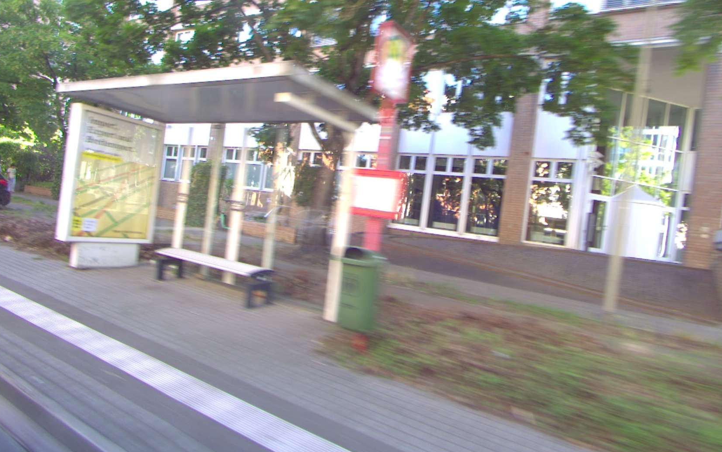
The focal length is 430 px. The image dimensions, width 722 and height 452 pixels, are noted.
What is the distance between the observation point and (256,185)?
2311 cm

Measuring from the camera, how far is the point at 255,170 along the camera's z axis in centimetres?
2310

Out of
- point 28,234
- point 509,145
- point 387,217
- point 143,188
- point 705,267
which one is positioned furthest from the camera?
point 509,145

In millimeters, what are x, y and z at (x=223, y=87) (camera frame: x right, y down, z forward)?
(-1401, -1358, 4371)

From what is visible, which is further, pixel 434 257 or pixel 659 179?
pixel 659 179

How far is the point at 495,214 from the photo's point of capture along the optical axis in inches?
704

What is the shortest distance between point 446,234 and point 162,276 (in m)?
12.6

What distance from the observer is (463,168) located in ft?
67.1

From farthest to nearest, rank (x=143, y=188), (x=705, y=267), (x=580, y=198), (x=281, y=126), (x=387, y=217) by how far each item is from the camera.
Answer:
(x=580, y=198) → (x=705, y=267) → (x=143, y=188) → (x=281, y=126) → (x=387, y=217)

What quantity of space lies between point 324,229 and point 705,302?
9.36 m

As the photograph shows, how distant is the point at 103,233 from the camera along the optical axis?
252 inches

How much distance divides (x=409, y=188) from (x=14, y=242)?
14957 mm

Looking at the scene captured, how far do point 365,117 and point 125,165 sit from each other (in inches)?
160

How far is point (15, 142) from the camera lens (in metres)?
31.6

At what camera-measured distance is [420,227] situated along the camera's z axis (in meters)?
17.8

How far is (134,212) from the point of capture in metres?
6.76

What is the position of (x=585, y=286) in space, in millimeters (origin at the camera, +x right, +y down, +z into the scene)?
(6096, 1568, 11694)

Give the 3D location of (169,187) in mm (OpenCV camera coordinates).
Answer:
(-11740, -2256, 26281)

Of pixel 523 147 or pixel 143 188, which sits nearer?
pixel 143 188

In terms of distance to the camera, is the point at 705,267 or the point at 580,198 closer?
the point at 705,267

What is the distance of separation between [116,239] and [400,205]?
16.1 feet

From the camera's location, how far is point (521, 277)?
11.4m

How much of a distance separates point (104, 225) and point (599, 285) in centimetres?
1159
